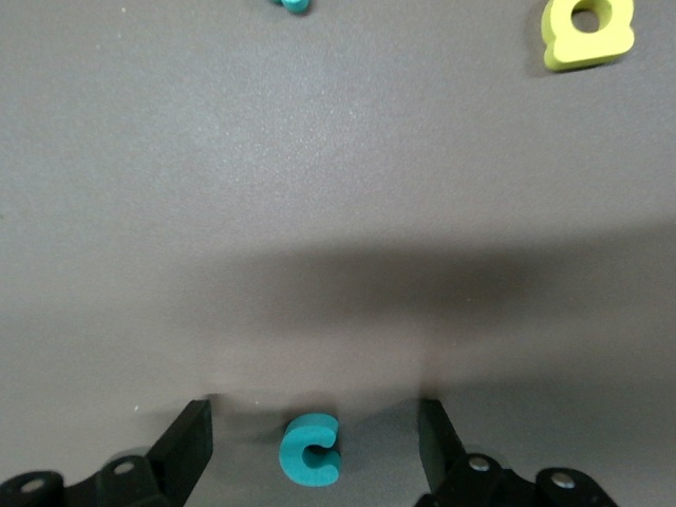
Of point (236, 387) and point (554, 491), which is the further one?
point (236, 387)

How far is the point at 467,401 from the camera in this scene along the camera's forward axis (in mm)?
149

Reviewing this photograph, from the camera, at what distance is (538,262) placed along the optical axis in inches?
5.56

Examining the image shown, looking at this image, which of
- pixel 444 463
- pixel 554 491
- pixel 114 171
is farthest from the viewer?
pixel 114 171

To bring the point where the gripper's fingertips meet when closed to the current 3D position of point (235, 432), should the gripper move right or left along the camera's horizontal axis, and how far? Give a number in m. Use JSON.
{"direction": "left", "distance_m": 0.030}

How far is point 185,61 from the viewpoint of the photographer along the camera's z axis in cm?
13.7

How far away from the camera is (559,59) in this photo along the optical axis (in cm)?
12.5

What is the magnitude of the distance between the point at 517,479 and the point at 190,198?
133 millimetres

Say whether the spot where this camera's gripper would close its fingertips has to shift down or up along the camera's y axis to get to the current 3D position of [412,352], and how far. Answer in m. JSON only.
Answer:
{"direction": "up", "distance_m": 0.028}

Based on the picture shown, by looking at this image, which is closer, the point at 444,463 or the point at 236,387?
the point at 444,463

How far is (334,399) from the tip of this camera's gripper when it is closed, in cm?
1.8

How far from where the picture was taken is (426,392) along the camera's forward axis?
15.0 centimetres

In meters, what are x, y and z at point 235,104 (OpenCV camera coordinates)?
(-0.036, -0.052, 0.138)

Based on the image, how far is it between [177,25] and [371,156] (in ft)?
0.256

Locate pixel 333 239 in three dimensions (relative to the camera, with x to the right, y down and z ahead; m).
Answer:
(-0.003, -0.007, 0.143)

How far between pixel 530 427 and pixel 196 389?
125mm

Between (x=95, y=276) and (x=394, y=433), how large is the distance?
125 millimetres

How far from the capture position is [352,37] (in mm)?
134

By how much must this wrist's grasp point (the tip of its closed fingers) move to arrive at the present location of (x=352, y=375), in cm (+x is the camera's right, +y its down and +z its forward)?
(1.4, -1.9, -1.4)

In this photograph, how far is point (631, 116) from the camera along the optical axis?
13.3 cm

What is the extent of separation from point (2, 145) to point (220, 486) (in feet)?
0.488

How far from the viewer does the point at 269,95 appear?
137mm

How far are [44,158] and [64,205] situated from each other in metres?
0.017

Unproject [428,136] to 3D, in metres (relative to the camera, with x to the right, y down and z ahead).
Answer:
(0.029, -0.041, 0.137)

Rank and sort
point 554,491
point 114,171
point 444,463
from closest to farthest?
point 554,491 → point 444,463 → point 114,171

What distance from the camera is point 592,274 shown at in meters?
0.141
